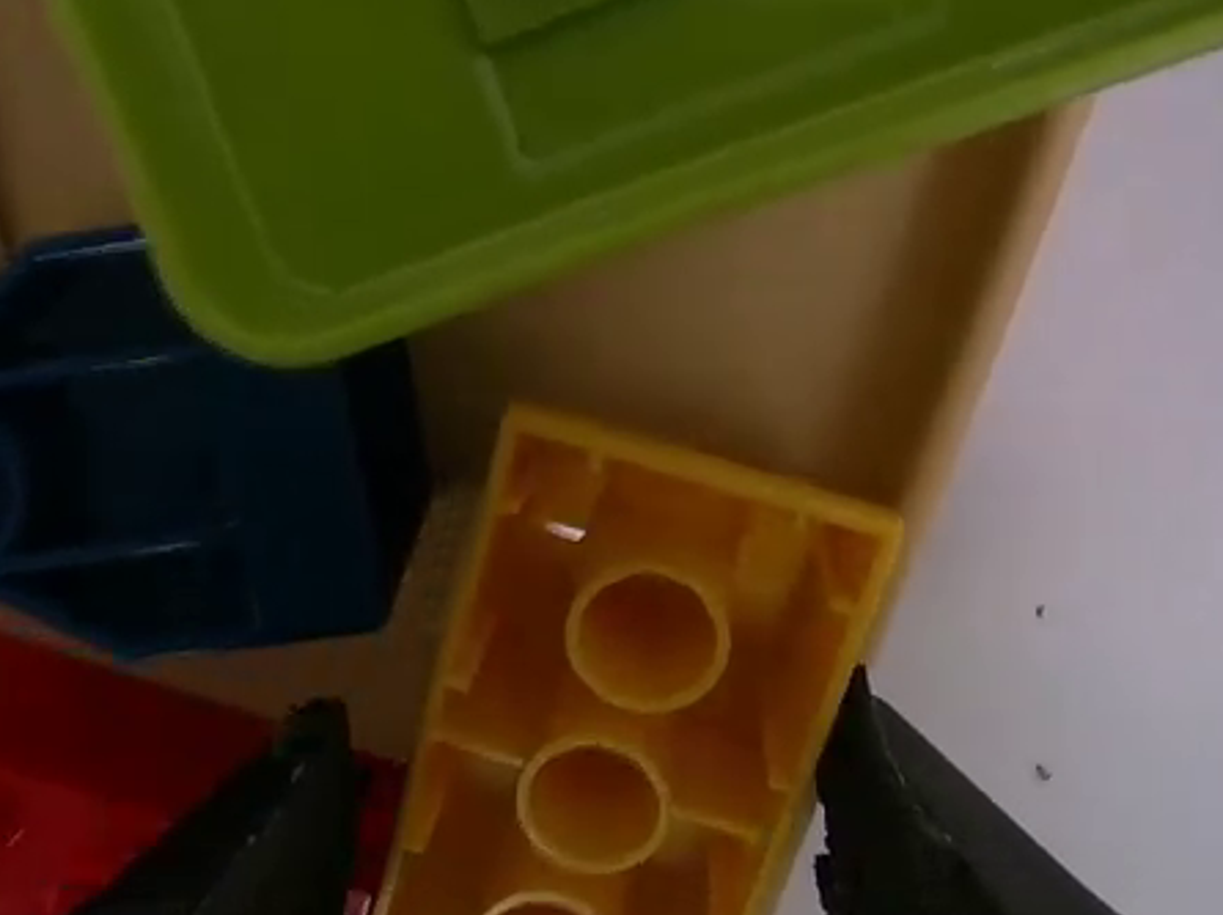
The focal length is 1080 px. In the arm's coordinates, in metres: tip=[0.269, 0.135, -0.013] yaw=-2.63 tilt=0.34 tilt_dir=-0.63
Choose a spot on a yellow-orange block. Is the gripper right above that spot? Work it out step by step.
Yellow-orange block: at (592, 806)
Spot straight below the gripper: (581, 762)
Gap right in the picture ~ 0.001 m
Gap up in the picture ~ -0.002 m
Picture right, in the arm's axes = (cos(yaw), sin(yaw)) = (cos(-2.63), sin(-2.63)) = (-0.872, -0.490)
Picture up, in the arm's axes = (-sin(yaw), cos(yaw)) = (0.490, -0.872)
Move = gap right * picture right + gap up * picture up = 0.001 * (-0.872, -0.490) + (-0.002) * (0.490, -0.872) = (-0.002, 0.001) m
Target = tip + move = (0.269, 0.135) + (-0.002, 0.001) = (0.267, 0.136) m
Distance to move = sqrt((-0.002)**2 + 0.001**2) = 0.002 m
Lined up (within 0.02 m)? 0.002 < 0.02, so yes
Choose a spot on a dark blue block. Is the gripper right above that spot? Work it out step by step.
Dark blue block: at (196, 460)
Spot straight below the gripper: (581, 762)
Gap right in the picture ~ -0.028 m
Gap up in the picture ~ 0.030 m
Picture right, in the arm's axes = (cos(yaw), sin(yaw)) = (cos(-2.63), sin(-2.63)) = (-0.872, -0.490)
Picture up, in the arm's axes = (-sin(yaw), cos(yaw)) = (0.490, -0.872)
Move = gap right * picture right + gap up * picture up = -0.028 * (-0.872, -0.490) + 0.030 * (0.490, -0.872) = (0.039, -0.012) m
Target = tip + move = (0.269, 0.135) + (0.039, -0.012) = (0.308, 0.123) m
Distance to move = sqrt(0.039**2 + (-0.012)**2) = 0.041 m
Lined up (within 0.02 m)? 0.041 >= 0.02, so no
